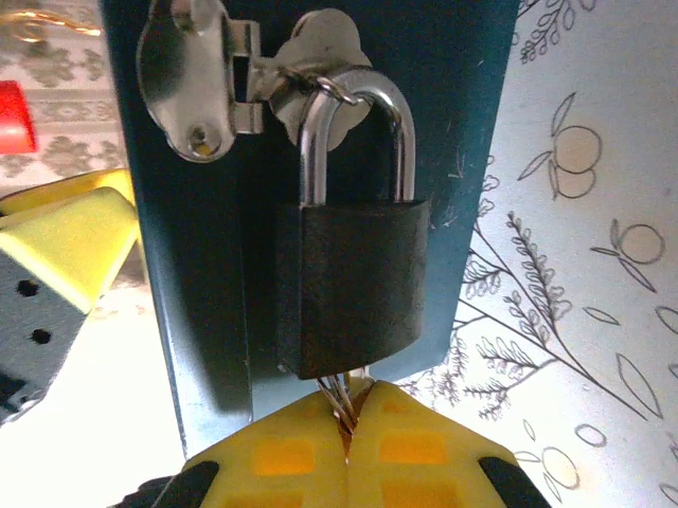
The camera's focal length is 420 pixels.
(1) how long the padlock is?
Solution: Roughly 5.3 cm
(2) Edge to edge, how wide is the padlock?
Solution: Roughly 2.9 cm
